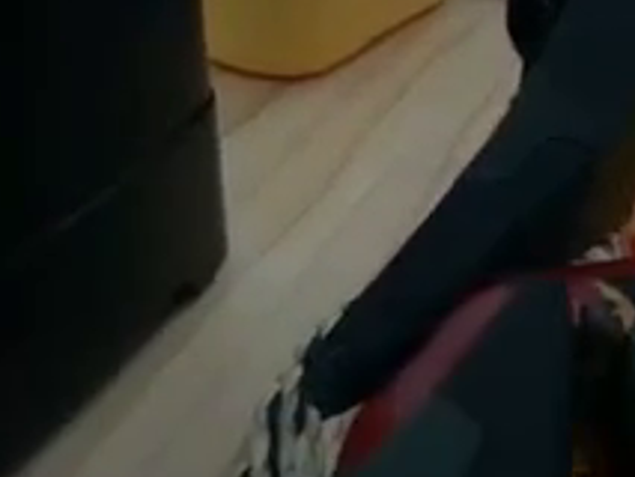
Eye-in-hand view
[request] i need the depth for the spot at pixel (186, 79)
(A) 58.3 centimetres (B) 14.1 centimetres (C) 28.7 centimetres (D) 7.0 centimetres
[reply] (C) 28.7 centimetres
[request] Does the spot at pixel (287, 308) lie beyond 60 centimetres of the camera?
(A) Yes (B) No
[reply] (B) No
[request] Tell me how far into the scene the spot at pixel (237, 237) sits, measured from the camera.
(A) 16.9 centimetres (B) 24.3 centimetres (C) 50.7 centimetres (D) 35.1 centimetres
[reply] (D) 35.1 centimetres
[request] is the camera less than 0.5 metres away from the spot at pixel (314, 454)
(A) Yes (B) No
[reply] (A) Yes
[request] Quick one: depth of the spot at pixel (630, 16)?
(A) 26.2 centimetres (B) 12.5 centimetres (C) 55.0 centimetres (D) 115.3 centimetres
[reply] (B) 12.5 centimetres
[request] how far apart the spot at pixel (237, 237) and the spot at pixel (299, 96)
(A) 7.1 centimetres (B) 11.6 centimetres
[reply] (B) 11.6 centimetres
